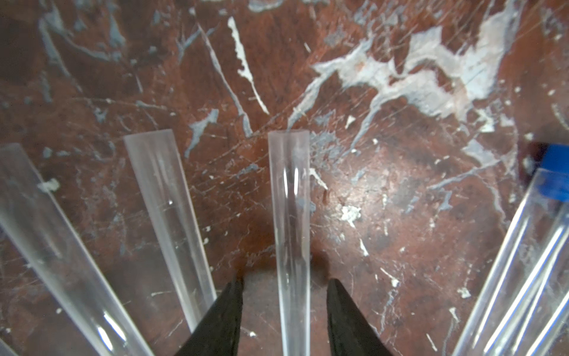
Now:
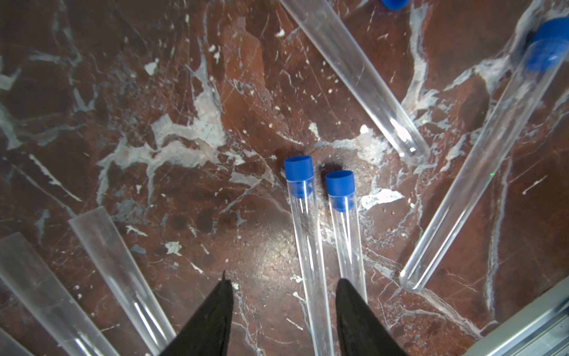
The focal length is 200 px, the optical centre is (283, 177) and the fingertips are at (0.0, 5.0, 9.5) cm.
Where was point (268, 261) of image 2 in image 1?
[446, 264]
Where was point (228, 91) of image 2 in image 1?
[532, 24]
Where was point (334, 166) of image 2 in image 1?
out of view
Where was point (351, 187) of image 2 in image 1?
out of view
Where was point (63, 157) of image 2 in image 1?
[274, 39]
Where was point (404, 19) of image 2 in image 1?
out of view
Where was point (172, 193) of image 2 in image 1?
[387, 142]
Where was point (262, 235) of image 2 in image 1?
[458, 231]
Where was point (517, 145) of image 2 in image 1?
out of view
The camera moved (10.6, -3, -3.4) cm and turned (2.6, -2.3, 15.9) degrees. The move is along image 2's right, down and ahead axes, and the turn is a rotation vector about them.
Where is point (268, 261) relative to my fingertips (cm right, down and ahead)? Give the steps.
In image 1: (446, 264)
Lens distortion: small
Corrected for the turn = (446, 264) rotated by (-2.6, 2.3, -15.9) degrees = (483, 226)
Parallax in x = 483 - 268 = 215 px
Pixels from centre = 483 - 283 = 200 px
Depth = (focal length * move right - pixels from centre * move ahead) / parallax = (200 * 10.6 - 200 * (-3.4)) / 215 = (2120 - (-680)) / 215 = 2800 / 215 = 13.0 cm
Right of the camera ≈ -1.0 cm
Down from the camera ≈ 5.1 cm
Offset = (right, down, depth) - fingertips = (-1.0, 5.1, 13.0) - (0.0, 5.0, 9.5) = (-1.0, 0.1, 3.5) cm
Between the fingers? no
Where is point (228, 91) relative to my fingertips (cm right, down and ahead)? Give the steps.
In image 1: (532, 24)
Lens distortion: small
Corrected for the turn = (532, 24) rotated by (-2.6, 2.3, -15.9) degrees = (491, -32)
Parallax in x = 491 - 228 = 263 px
Pixels from centre = 491 - 283 = 208 px
Depth = (focal length * move right - pixels from centre * move ahead) / parallax = (200 * 10.6 - 208 * (-3.4)) / 263 = (2120 - (-707.2)) / 263 = 2827.2 / 263 = 10.7 cm
Right of the camera ≈ -3.0 cm
Down from the camera ≈ -4.3 cm
Offset = (right, down, depth) - fingertips = (-3.0, -4.3, 10.7) - (0.0, 5.0, 9.5) = (-3.0, -9.3, 1.2) cm
Between the fingers? no
